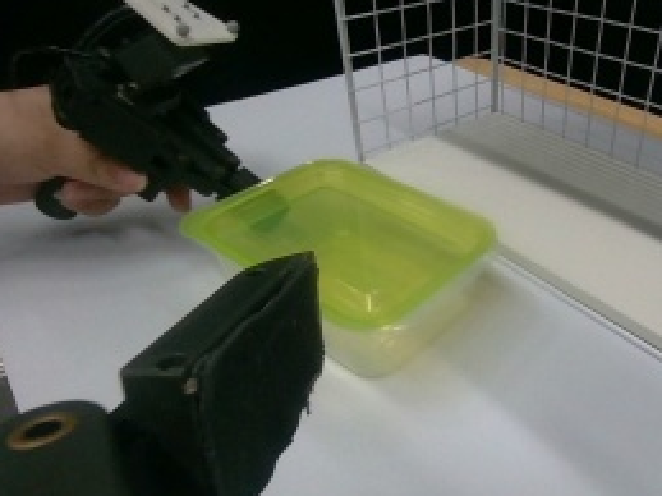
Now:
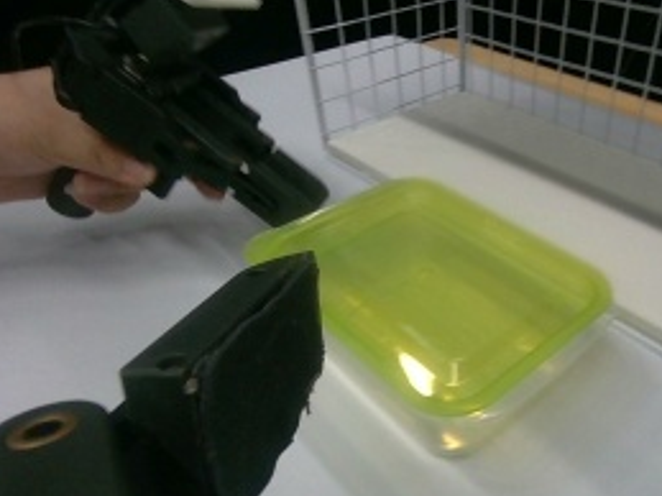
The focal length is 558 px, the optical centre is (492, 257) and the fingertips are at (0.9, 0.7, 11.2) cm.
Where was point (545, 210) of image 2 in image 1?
[577, 234]
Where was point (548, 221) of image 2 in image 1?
[580, 244]
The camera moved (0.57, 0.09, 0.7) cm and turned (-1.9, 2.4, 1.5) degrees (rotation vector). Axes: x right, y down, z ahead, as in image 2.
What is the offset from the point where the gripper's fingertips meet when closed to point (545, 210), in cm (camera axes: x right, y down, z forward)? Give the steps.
Same point in image 1: (577, 234)
Lens distortion: small
Without the rotation = (577, 234) rotated by (1.9, -2.4, -1.5) degrees = (552, 214)
Shift in x = 552 - 545 = 7 px, too small to triangulate
Estimated depth: about 36.3 cm
Right of the camera = (x - centre x) * depth / focal length = (545 - 492) * 36.3 / 558 = 3.4 cm
Down from the camera = (y - centre y) * depth / focal length = (210 - 257) * 36.3 / 558 = -3.1 cm
Offset = (right, down, depth) - fingertips = (3.4, -3.1, 36.3) - (0.9, 0.7, 11.2) = (2.5, -3.8, 25.1) cm
Between the fingers? no
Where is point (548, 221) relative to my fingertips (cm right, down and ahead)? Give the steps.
Same point in image 1: (580, 244)
Lens distortion: small
Without the rotation = (580, 244) rotated by (1.9, -2.4, -1.5) degrees = (556, 224)
Shift in x = 556 - 548 = 8 px, too small to triangulate
Estimated depth: about 35.5 cm
Right of the camera = (x - centre x) * depth / focal length = (548 - 492) * 35.5 / 558 = 3.6 cm
Down from the camera = (y - centre y) * depth / focal length = (221 - 257) * 35.5 / 558 = -2.3 cm
Offset = (right, down, depth) - fingertips = (3.6, -2.3, 35.5) - (0.9, 0.7, 11.2) = (2.7, -3.0, 24.3) cm
Between the fingers? no
